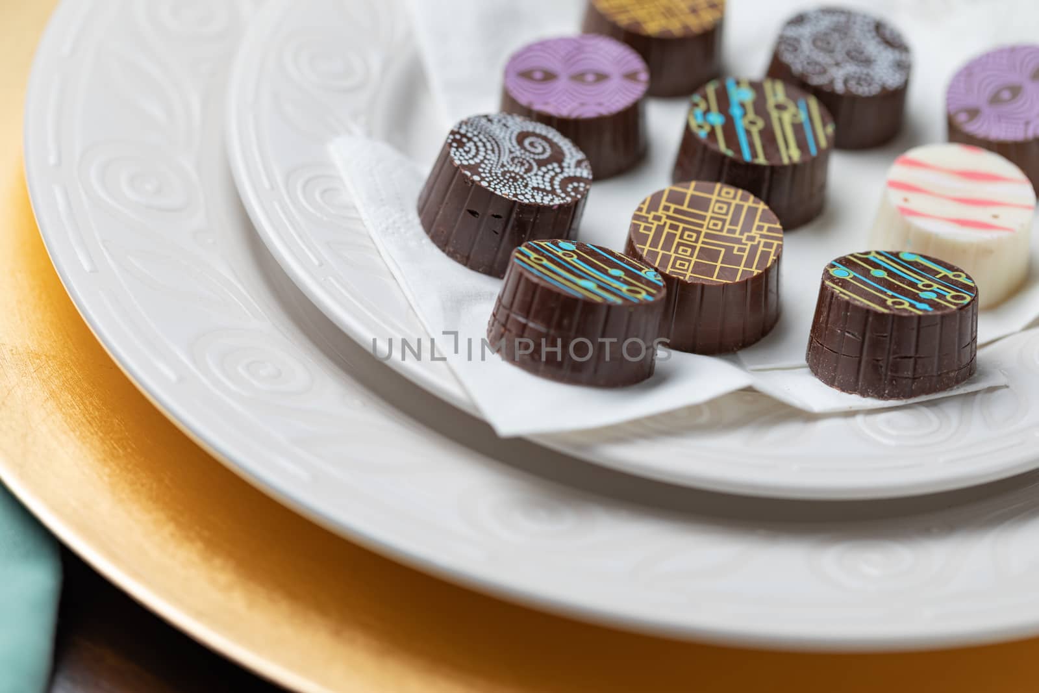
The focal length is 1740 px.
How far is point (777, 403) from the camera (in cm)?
28.9
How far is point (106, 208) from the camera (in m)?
0.306
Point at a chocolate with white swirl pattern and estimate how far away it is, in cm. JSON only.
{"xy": [519, 159], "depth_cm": 31.2}
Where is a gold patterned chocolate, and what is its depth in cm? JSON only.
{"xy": [706, 233], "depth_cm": 30.8}
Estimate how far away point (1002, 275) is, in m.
0.320
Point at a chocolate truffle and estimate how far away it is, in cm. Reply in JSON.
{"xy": [579, 315], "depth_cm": 28.0}
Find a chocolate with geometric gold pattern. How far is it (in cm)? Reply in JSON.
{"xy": [711, 264], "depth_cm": 30.2}
